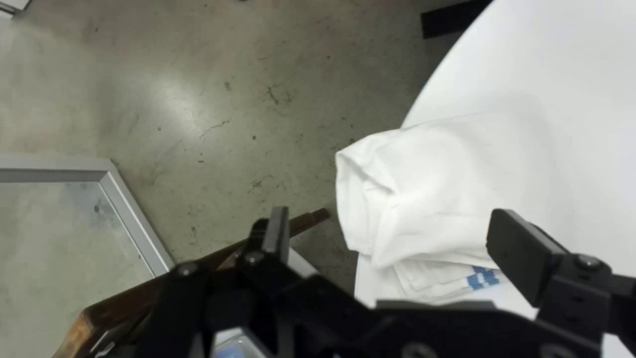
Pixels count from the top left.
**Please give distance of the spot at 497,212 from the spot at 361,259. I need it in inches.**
Estimated: 10.2 in.

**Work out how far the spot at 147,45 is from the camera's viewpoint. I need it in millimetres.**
1512 mm, roughly.

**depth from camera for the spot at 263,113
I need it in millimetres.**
1323 mm, roughly.

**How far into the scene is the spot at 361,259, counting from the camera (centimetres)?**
That's 40.2 cm.

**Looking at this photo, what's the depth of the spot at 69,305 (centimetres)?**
Around 163.2 cm.

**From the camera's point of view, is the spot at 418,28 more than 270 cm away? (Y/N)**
N

